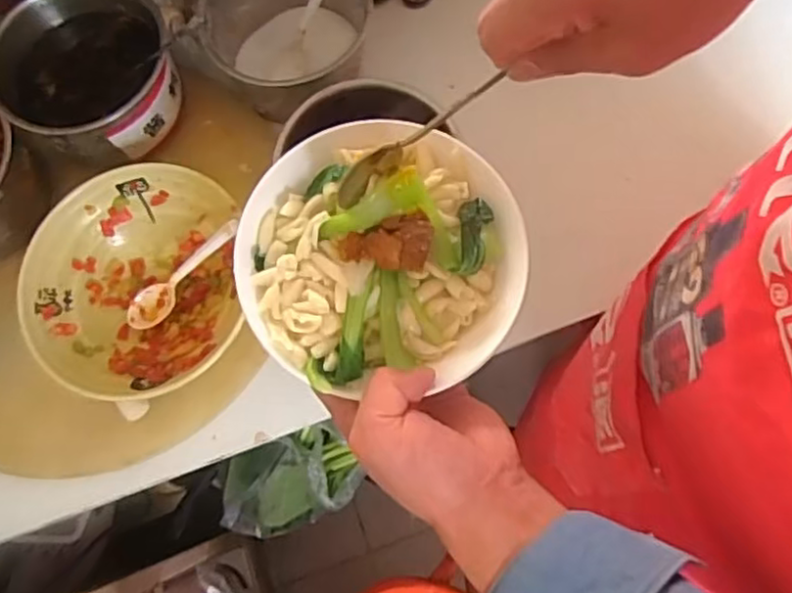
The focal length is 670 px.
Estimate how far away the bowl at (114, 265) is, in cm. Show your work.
Edges: (132, 164), (132, 402)
Physical size ≈ 20.3 cm
Apparent size = 402 − 164 = 238 px
Depth = focal length × physical size ÷ apparent size = 670 × 20.3 ÷ 238 = 57.1 cm
